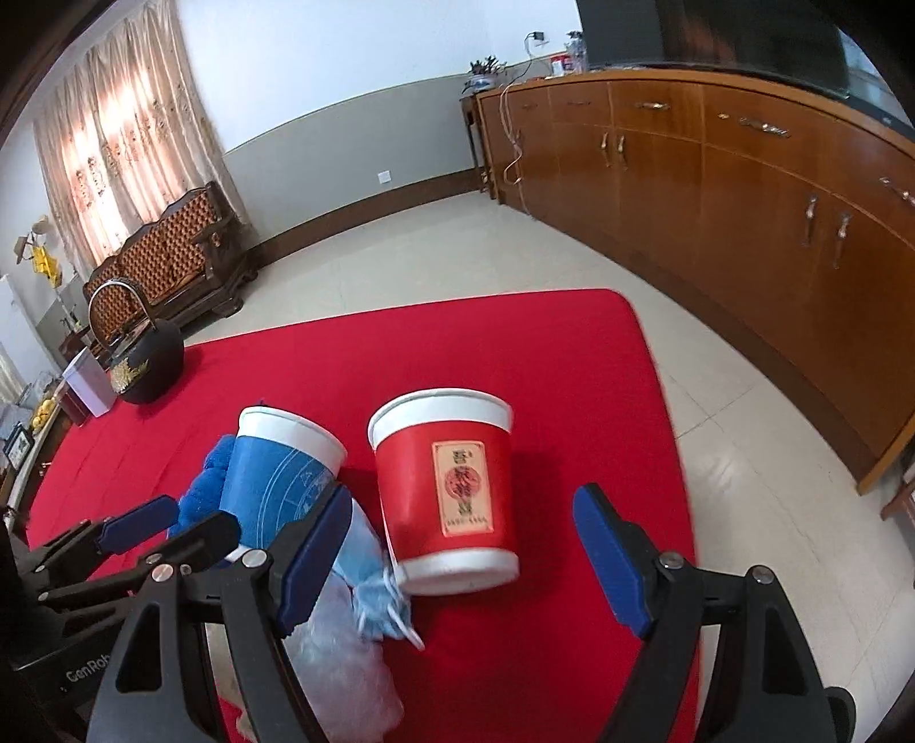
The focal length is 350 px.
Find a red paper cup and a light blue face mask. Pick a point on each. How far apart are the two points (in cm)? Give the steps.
Red paper cup: at (443, 447), depth ~ 14.4 cm
Light blue face mask: at (379, 604), depth ~ 12.8 cm
Difference in the image plane ~ 7.3 cm
Depth difference = 14.4 - 12.8 = 1.6 cm
Total distance = sqrt(difference in the image plane**2 + depth difference**2) = sqrt(7.3**2 + 1.6**2) = 7.5 cm
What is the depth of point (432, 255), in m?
1.604
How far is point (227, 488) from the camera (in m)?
0.154
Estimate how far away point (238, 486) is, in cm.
15.2
